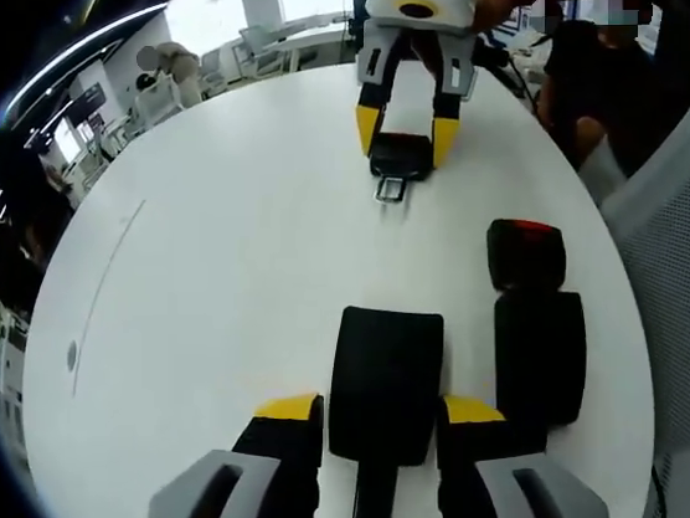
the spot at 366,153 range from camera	9.0 inches.
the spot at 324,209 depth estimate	8.7 inches.
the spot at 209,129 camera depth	16.1 inches.
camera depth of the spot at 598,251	6.0 inches.
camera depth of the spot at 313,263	7.6 inches.
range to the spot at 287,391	5.7 inches.
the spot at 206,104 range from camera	21.4 inches.
